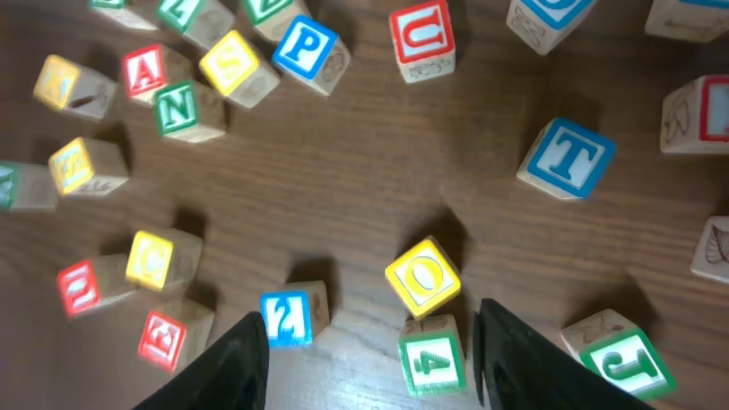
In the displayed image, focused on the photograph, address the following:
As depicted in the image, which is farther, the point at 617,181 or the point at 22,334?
the point at 22,334

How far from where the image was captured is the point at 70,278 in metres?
0.245

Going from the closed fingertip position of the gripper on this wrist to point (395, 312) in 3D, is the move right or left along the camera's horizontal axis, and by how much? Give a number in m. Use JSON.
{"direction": "right", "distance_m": 0.021}

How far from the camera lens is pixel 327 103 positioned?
0.236 m

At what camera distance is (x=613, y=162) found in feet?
0.645

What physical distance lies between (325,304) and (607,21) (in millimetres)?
226

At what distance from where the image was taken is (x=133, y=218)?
271 millimetres

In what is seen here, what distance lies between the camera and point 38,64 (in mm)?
296

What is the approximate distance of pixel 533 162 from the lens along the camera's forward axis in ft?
0.585

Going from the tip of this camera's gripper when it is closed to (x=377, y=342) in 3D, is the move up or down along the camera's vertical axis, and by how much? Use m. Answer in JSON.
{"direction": "down", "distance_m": 0.050}

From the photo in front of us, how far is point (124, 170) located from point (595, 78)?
31.2 centimetres

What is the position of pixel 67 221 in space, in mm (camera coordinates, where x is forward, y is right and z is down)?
(286, -229, 14)

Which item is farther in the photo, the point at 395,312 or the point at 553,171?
the point at 395,312

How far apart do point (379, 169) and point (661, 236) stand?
0.506 feet

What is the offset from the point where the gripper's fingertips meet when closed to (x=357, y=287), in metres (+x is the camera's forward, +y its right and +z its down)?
(0.134, -0.002, 0.017)

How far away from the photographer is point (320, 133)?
0.237 meters

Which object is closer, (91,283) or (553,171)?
(553,171)

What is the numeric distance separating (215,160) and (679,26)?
274mm

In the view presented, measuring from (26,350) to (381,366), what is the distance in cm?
28.9

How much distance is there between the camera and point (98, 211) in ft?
0.915

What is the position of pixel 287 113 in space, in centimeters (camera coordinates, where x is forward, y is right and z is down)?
(24.3, -4.8, -5.9)

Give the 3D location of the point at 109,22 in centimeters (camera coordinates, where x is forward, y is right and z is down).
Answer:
(27.9, -19.2, -13.8)

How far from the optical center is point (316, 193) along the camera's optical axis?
237 millimetres

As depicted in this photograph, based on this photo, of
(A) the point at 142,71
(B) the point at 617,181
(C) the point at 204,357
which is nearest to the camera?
(C) the point at 204,357

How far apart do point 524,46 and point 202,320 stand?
10.25 inches

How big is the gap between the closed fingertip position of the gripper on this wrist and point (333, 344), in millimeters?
149

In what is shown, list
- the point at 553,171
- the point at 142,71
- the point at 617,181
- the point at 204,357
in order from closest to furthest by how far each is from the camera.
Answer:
the point at 204,357
the point at 553,171
the point at 617,181
the point at 142,71
